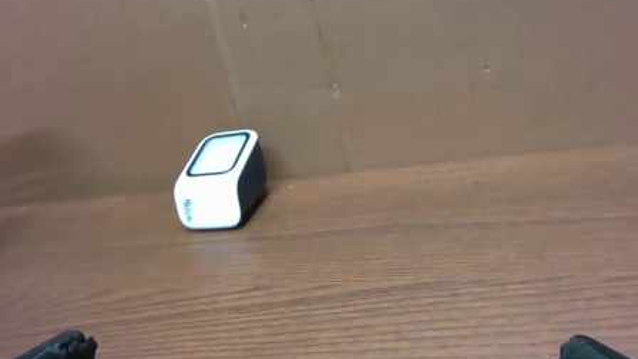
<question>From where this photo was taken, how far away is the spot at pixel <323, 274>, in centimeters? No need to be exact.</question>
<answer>roughly 45 centimeters</answer>
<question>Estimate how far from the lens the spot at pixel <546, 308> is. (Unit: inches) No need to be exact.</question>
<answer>roughly 13 inches</answer>
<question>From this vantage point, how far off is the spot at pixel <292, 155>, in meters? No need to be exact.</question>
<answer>roughly 0.68 meters</answer>
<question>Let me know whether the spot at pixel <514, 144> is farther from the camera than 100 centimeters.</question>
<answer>no</answer>
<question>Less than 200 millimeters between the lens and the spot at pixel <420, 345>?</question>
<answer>no</answer>
